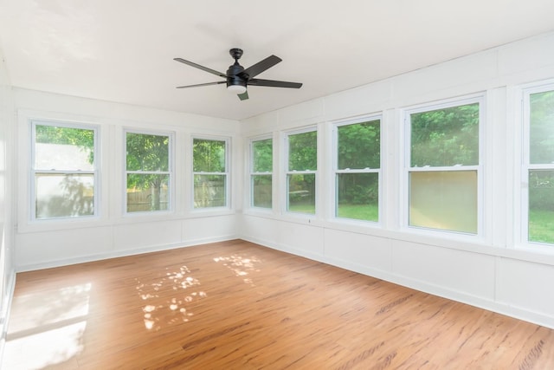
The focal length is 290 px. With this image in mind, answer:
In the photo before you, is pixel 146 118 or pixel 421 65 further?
pixel 146 118

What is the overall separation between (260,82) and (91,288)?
3.20 meters

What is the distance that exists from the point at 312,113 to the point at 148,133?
3.04 meters

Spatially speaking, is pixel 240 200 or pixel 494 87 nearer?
pixel 494 87

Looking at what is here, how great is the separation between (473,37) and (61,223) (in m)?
5.83

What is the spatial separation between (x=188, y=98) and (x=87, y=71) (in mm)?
1450

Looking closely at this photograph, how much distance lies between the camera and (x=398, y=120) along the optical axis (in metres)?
3.74

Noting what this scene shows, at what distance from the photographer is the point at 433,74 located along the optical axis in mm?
3389

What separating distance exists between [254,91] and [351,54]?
1702 mm

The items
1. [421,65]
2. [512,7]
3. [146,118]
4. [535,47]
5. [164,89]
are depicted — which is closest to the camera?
[512,7]

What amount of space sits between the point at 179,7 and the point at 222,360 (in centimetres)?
270

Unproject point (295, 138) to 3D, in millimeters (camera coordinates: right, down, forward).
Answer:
(344, -865, 5348)

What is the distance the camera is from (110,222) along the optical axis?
488cm

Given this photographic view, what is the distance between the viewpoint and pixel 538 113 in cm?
281

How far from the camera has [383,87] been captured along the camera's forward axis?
152 inches

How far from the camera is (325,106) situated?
15.1 ft

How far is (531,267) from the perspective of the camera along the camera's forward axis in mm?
2742

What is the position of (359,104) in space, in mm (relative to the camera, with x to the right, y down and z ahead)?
(1184, -1153, 4137)

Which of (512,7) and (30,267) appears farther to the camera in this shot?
(30,267)

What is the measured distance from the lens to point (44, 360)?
214 cm

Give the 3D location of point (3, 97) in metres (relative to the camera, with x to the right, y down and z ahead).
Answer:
(-2.58, -0.83, 2.73)

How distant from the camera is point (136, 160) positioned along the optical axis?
523 centimetres

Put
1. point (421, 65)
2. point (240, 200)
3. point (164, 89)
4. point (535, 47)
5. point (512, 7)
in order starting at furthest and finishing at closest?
1. point (240, 200)
2. point (164, 89)
3. point (421, 65)
4. point (535, 47)
5. point (512, 7)
